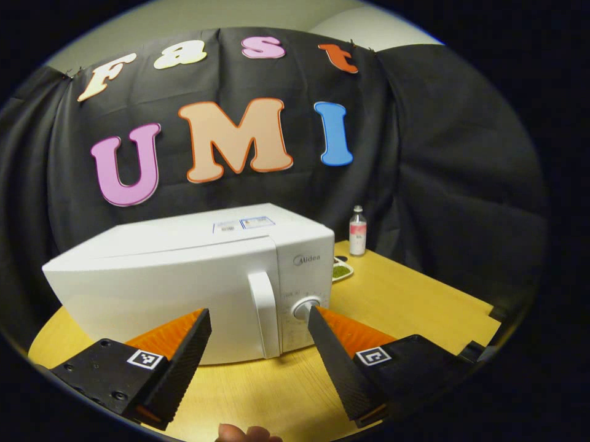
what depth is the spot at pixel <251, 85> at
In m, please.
0.532m
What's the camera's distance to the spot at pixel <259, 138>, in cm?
57.5cm
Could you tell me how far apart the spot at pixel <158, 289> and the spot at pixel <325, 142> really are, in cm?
71.3cm
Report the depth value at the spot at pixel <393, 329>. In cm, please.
29.5cm
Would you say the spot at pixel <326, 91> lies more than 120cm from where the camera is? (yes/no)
no
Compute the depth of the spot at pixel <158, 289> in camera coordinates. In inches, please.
6.2in
